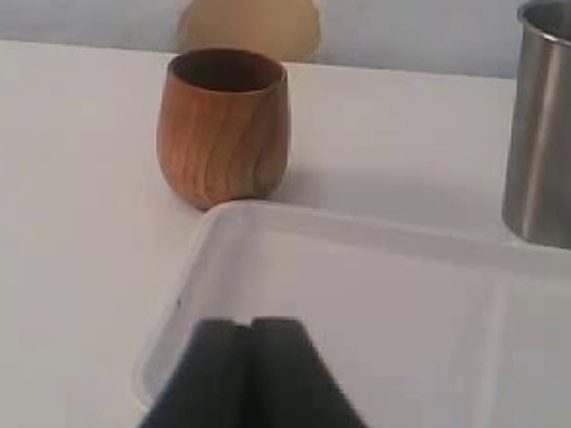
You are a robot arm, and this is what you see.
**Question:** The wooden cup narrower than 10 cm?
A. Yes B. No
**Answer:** A.

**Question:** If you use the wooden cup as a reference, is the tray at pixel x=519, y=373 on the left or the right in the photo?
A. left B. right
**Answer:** B.

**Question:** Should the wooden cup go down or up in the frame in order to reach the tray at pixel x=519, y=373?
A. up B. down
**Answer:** B.

